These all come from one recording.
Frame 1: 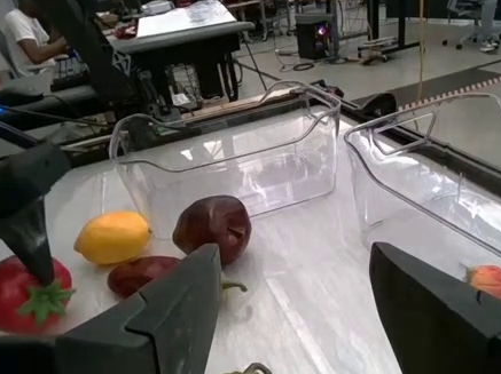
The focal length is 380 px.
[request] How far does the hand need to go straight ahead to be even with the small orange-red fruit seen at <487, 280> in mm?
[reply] approx. 150 millimetres
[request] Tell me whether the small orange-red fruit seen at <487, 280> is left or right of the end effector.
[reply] right
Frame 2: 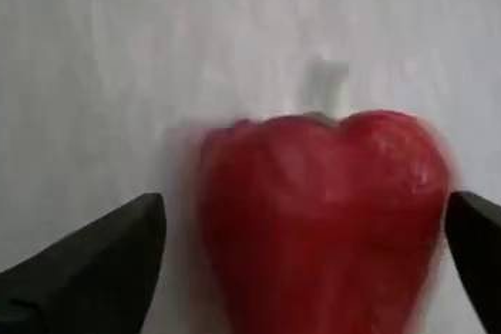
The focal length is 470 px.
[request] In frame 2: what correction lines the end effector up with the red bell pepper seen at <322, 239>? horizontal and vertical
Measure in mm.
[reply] right by 4 millimetres / down by 4 millimetres
